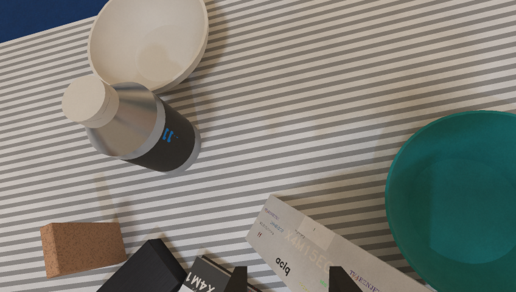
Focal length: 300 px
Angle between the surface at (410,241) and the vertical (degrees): 32
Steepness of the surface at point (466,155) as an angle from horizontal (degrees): 53
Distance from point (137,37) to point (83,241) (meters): 0.21
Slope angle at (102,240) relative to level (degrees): 90
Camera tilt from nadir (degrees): 18
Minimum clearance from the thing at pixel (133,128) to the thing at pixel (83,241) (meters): 0.06
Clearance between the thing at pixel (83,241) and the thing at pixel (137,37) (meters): 0.12
